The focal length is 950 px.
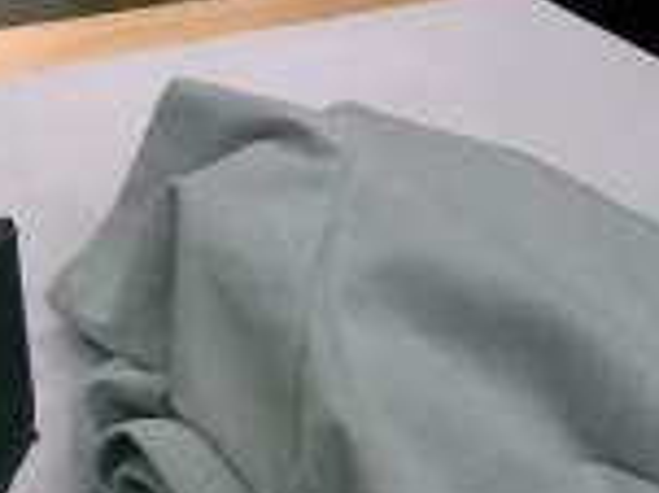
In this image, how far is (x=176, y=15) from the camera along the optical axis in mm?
641

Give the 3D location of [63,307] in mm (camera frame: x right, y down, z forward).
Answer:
(-96, 22, 343)

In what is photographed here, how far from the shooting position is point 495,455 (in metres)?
0.25

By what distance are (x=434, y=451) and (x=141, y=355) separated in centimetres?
10.9

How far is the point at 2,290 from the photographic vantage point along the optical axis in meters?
0.09

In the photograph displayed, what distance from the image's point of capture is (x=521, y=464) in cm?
25.2

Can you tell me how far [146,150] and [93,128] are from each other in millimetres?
134

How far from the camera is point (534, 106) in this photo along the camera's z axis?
1.852ft

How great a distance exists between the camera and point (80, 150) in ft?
1.47

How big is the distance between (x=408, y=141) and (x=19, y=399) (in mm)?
245

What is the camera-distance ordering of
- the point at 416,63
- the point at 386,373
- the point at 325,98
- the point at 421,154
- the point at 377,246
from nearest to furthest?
the point at 386,373
the point at 377,246
the point at 421,154
the point at 325,98
the point at 416,63

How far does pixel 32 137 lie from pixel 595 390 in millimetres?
300

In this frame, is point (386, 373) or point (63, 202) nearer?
point (386, 373)

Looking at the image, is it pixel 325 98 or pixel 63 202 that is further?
pixel 325 98

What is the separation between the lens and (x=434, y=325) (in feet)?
0.90

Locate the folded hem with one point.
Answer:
[137, 469]

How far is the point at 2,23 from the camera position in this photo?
1.82 m

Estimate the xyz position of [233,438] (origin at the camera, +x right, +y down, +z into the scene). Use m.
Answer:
(-0.026, 0.052, 0.260)
